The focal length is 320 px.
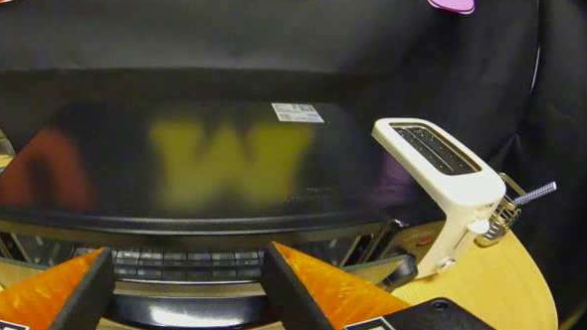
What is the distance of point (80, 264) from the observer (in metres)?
0.11

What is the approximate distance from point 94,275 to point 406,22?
2.314 feet

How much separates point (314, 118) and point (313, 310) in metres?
0.26

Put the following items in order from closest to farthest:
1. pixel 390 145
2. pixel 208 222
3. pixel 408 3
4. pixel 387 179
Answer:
pixel 208 222
pixel 387 179
pixel 390 145
pixel 408 3

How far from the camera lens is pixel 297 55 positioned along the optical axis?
562 mm

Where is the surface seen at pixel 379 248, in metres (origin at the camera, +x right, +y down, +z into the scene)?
(0.064, 0.067, 0.215)

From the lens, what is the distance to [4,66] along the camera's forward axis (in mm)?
384

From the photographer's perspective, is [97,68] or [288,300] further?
[97,68]

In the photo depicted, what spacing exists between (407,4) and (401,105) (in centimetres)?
25.9

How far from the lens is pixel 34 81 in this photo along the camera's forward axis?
426 mm

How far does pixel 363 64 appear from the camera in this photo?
0.61m

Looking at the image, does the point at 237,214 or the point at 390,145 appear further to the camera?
the point at 390,145

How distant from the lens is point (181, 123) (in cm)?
27.8

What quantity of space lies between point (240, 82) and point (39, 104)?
403mm

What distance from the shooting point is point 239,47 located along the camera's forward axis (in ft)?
1.72

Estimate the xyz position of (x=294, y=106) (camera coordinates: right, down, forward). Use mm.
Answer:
(3, -76, 368)

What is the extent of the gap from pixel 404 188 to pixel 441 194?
124mm

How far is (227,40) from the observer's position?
51.1cm

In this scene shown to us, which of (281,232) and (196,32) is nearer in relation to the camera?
(281,232)

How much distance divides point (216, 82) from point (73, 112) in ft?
1.02

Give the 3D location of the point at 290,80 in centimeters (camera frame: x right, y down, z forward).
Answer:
(-0.2, -17.9, 58.1)

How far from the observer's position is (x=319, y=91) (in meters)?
0.61

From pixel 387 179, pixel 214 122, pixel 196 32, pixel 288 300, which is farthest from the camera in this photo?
pixel 196 32
